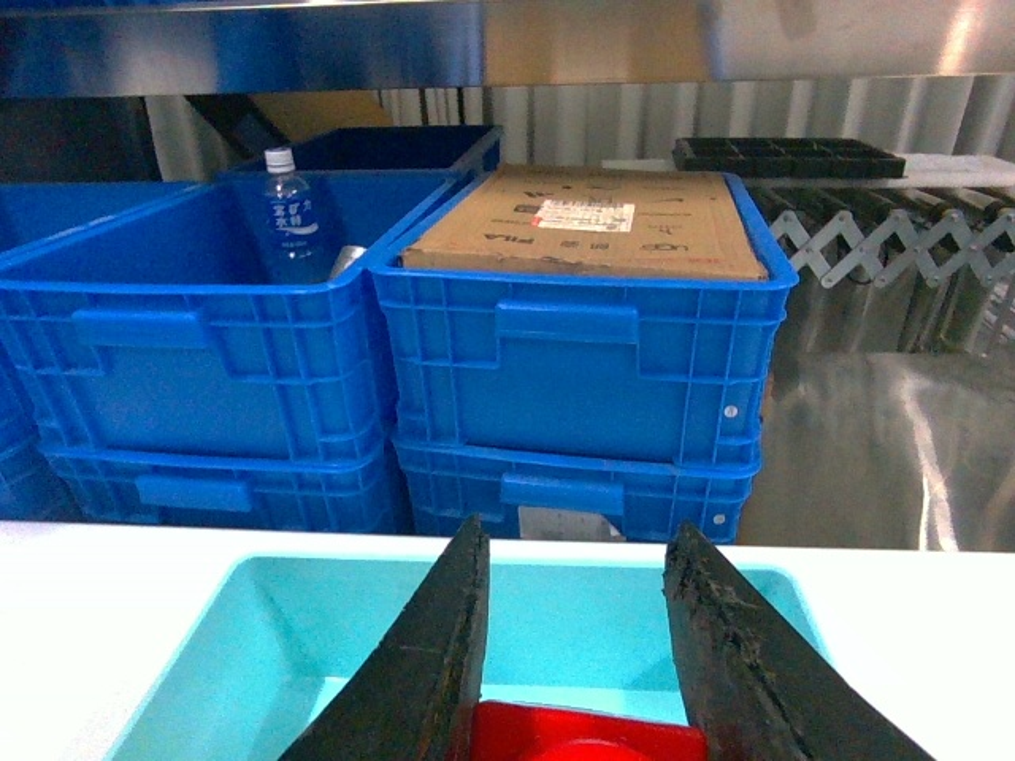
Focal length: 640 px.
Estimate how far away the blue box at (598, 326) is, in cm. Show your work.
Physical size ≈ 29.6 cm
Edge pixels: (390, 335), (782, 319)
Size in the image = √((782 − 390)² + (335 − 319)²) = 392 px
Depth = focal length × physical size / size in the image = 640 × 29.6 / 392 = 48.3 cm
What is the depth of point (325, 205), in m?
0.81
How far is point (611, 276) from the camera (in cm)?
49.7
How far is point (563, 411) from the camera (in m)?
0.52
